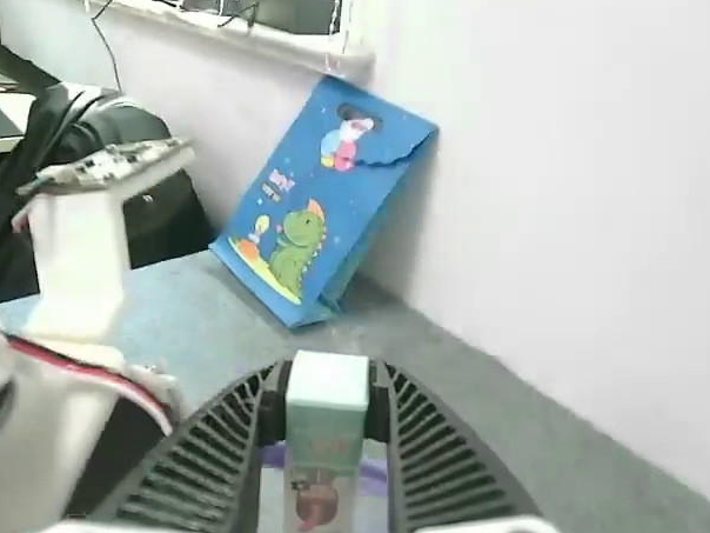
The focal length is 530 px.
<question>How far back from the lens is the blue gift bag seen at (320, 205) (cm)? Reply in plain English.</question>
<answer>The distance between the lens and the blue gift bag seen at (320, 205) is 61.2cm.</answer>
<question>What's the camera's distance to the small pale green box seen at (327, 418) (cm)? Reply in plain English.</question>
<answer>In camera coordinates, the small pale green box seen at (327, 418) has a depth of 11.8cm.</answer>
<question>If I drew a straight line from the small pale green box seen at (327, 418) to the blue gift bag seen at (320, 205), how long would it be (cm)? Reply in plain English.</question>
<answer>Going straight from the small pale green box seen at (327, 418) to the blue gift bag seen at (320, 205) covers 50.6cm.</answer>
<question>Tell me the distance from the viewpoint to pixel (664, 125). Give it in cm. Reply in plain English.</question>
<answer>The camera is separated from pixel (664, 125) by 40.8cm.</answer>
